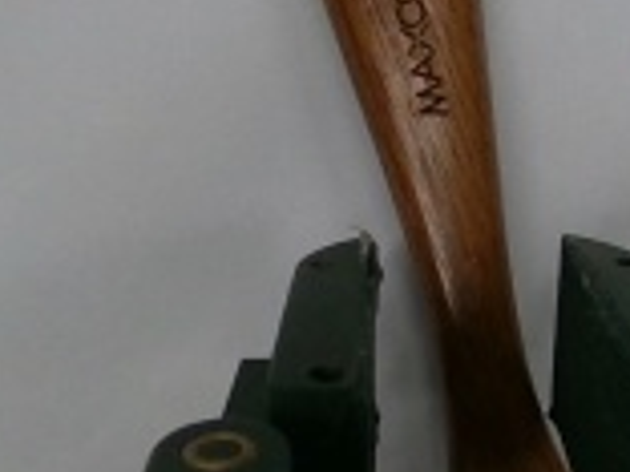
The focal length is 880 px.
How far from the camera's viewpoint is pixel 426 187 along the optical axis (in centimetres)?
9.9

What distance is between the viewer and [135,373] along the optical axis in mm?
124

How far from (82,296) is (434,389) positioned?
0.051 meters

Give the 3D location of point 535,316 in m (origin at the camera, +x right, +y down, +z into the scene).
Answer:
(0.028, 0.010, 0.109)

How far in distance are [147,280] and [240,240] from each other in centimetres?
1.4

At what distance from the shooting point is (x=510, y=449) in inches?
3.74

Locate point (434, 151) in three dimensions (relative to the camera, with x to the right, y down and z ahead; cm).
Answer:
(1.4, -1.0, 10.3)

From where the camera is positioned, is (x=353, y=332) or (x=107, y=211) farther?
(x=107, y=211)

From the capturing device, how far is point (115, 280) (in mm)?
125

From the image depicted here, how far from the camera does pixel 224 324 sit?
123mm

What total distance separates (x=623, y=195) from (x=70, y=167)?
78 millimetres

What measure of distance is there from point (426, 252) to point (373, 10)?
3.5 centimetres

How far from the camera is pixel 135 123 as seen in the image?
12.6 cm

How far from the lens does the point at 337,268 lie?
3.66 inches

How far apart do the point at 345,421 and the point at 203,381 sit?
0.177ft

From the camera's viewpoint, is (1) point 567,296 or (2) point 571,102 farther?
(2) point 571,102

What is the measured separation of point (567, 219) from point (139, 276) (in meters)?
0.060

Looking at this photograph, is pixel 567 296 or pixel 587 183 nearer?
pixel 567 296

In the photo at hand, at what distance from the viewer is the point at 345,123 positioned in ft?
0.405

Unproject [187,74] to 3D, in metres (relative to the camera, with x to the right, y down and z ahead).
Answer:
(-0.018, -0.023, 0.126)

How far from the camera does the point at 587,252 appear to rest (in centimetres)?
9.1
